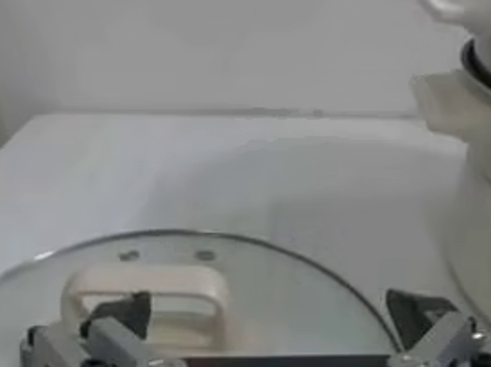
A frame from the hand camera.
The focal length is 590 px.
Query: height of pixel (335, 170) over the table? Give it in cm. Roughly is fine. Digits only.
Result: 0
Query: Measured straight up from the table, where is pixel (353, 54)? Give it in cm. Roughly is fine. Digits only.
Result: 7
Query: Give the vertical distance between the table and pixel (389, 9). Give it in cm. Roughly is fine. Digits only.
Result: 12
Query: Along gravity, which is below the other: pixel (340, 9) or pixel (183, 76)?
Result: pixel (183, 76)
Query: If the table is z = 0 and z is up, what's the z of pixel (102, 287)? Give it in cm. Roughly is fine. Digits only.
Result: 7
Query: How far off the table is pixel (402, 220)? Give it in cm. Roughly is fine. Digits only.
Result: 0
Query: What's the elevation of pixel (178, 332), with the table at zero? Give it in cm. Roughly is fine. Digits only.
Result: 4
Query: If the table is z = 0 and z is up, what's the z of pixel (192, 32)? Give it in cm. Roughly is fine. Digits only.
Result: 9
